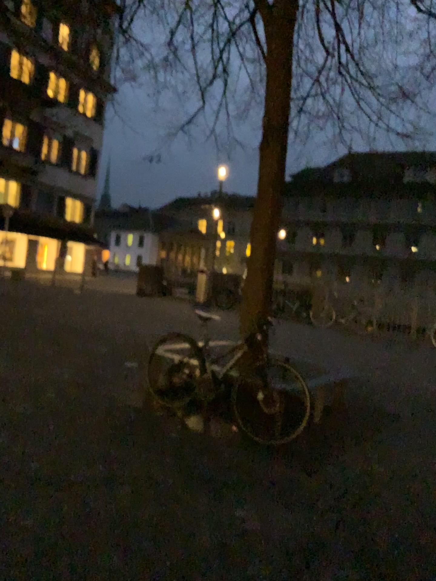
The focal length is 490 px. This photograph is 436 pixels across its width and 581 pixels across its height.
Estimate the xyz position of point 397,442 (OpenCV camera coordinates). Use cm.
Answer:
(161, 141, 436)

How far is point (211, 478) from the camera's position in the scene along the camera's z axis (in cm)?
308

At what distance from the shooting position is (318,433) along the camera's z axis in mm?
4332

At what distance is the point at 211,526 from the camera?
2498 mm

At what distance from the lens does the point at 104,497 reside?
2666mm

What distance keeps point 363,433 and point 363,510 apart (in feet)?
5.35

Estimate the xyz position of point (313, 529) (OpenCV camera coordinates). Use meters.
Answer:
(0.52, 1.32, 2.63)

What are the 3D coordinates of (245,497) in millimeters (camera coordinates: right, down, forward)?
(166, 1261, 2895)

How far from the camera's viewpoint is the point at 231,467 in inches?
131

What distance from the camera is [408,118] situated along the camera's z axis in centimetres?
434

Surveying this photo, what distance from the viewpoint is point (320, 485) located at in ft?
10.5

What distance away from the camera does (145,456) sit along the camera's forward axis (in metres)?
3.28

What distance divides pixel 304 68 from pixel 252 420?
3003 mm

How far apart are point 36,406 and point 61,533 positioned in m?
1.83

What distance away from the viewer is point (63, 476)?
112 inches
